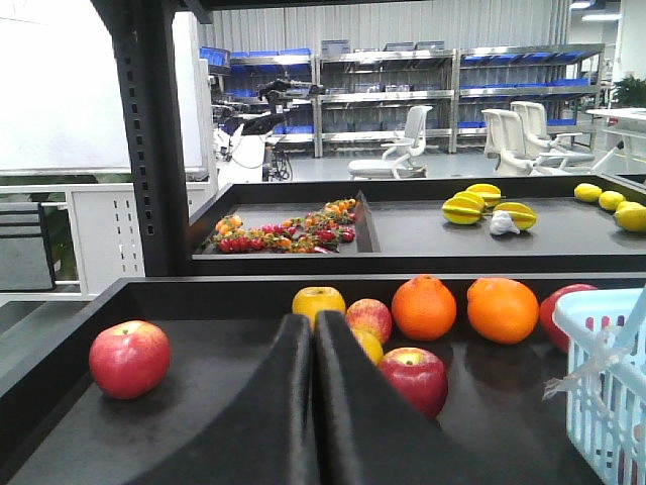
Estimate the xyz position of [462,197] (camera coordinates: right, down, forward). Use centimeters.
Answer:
(41.6, -6.3, 133.1)

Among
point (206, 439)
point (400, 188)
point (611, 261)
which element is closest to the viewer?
point (206, 439)

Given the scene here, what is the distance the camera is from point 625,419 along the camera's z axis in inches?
16.13

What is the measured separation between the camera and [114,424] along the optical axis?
0.570 meters

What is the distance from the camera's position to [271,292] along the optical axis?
816 mm

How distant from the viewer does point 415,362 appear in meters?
0.563

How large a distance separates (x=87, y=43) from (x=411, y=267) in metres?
1.271

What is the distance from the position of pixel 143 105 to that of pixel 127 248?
3.448 ft

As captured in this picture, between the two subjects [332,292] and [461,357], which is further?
[332,292]

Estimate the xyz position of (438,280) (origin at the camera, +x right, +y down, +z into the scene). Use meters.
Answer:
(0.195, 0.088, 0.741)

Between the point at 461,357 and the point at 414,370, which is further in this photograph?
the point at 461,357

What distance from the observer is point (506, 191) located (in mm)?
1576

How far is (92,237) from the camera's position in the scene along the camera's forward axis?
1.768 m

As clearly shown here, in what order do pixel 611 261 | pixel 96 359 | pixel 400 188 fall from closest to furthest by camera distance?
pixel 96 359 → pixel 611 261 → pixel 400 188

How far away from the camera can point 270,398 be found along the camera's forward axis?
79mm

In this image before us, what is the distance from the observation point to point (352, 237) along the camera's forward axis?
123.2cm

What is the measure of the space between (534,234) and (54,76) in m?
1.508

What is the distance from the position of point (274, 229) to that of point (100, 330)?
585 millimetres

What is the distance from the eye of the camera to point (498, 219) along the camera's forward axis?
1.219 meters

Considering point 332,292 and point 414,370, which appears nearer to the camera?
point 414,370

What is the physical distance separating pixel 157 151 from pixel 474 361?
0.578 m

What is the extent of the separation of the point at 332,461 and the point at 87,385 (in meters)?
0.672

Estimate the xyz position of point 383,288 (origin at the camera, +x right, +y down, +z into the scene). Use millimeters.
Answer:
(121, 108, 793)
